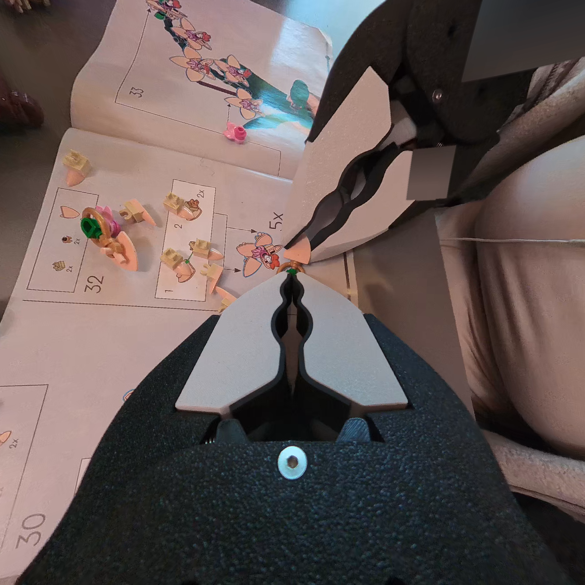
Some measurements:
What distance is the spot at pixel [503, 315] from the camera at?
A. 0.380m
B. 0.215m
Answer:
B.
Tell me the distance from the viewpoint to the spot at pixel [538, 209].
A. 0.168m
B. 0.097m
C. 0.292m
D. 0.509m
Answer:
A.
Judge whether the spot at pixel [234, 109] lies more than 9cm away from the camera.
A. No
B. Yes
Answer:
B.
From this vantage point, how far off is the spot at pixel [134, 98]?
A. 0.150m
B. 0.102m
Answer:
A.
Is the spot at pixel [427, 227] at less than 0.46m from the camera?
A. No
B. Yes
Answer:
B.
